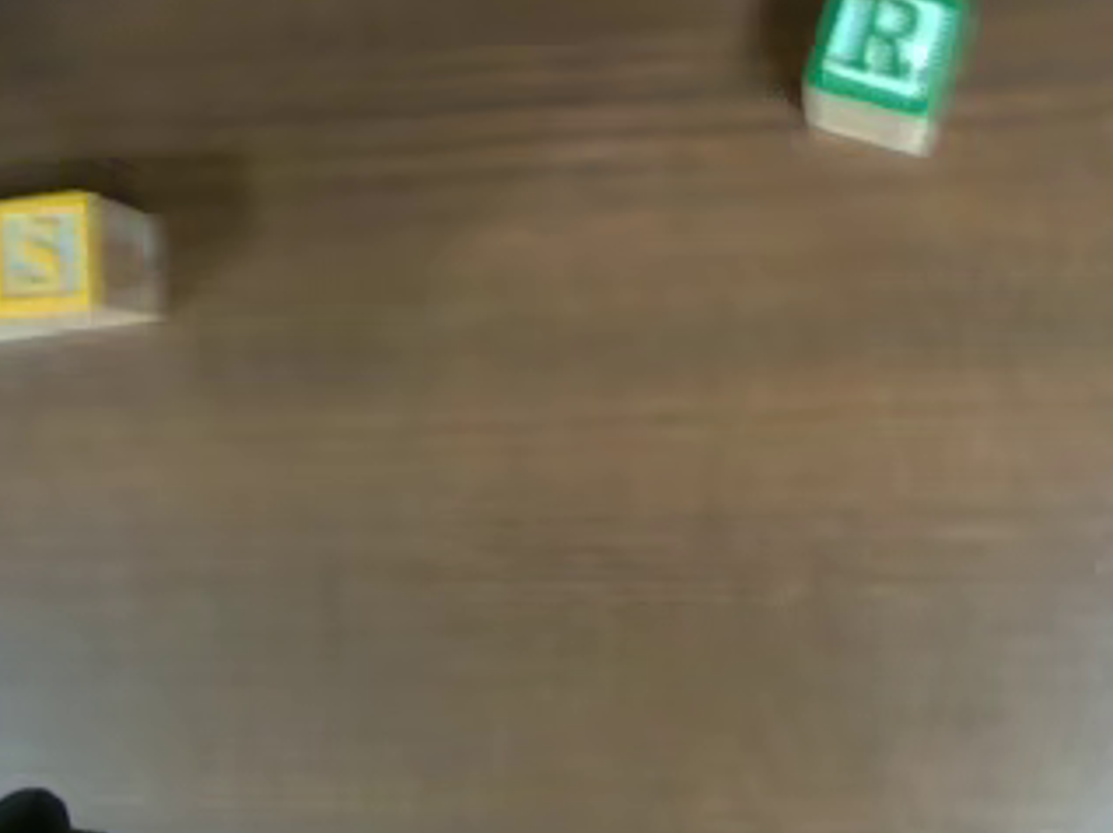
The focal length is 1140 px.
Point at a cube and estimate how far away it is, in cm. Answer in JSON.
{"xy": [894, 33], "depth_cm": 26.4}
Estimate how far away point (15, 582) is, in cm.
33.2
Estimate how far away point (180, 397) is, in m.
0.33
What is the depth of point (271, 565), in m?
0.32
